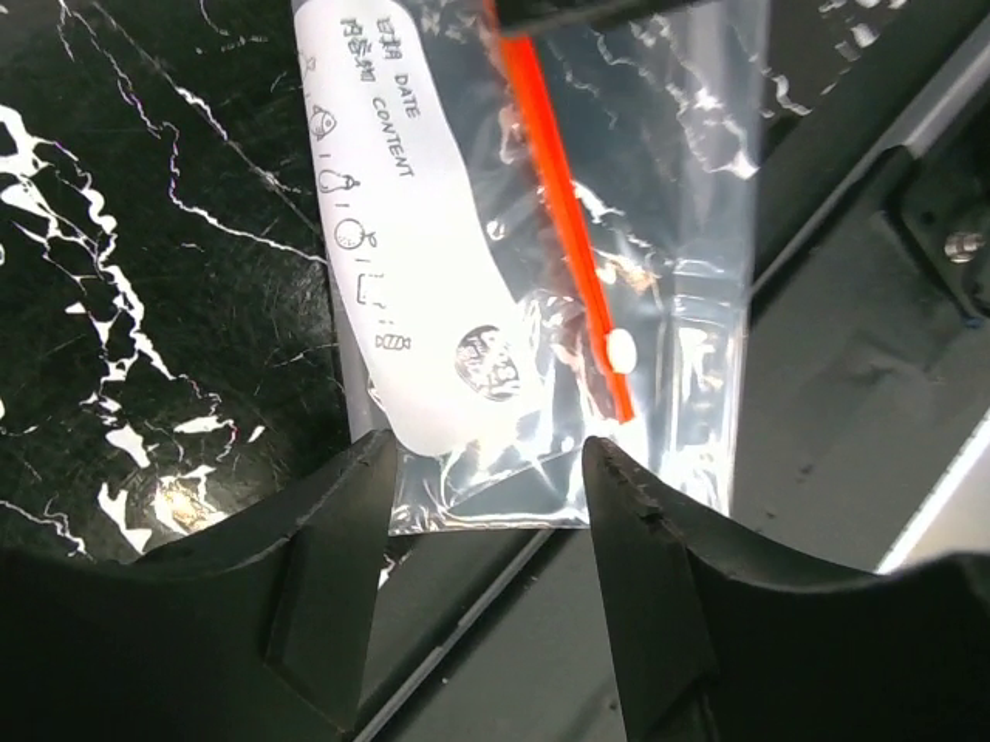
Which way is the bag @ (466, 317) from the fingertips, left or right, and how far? Left by 9 mm
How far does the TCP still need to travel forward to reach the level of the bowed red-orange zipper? 127 mm
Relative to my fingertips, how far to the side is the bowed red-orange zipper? Right by 9 mm
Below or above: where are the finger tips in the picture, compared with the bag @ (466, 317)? Below
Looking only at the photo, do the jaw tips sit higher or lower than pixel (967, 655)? Higher
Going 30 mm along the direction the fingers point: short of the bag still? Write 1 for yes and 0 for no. 1
